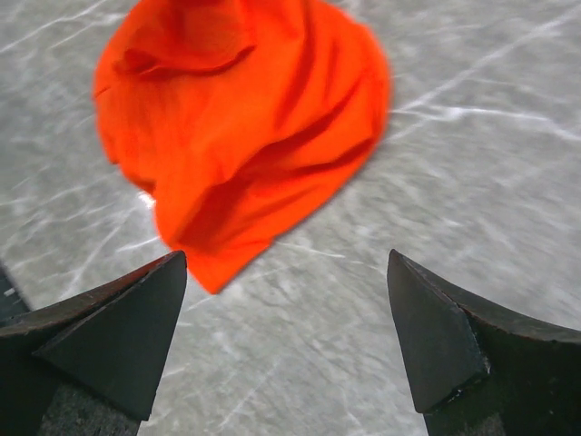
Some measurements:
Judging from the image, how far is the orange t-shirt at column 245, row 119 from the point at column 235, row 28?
roughly 95 millimetres
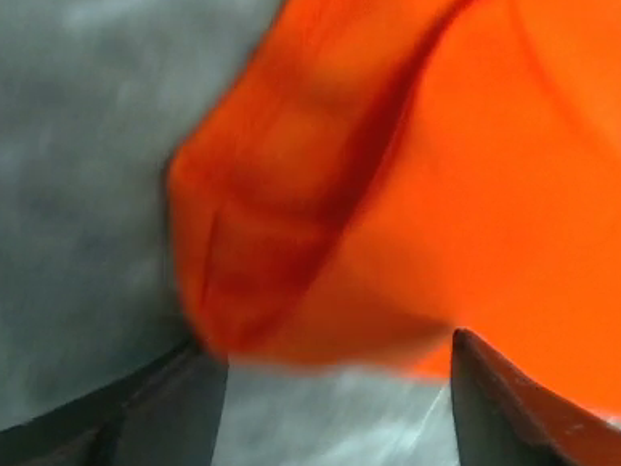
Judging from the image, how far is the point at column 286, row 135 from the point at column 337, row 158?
roughly 15 millimetres
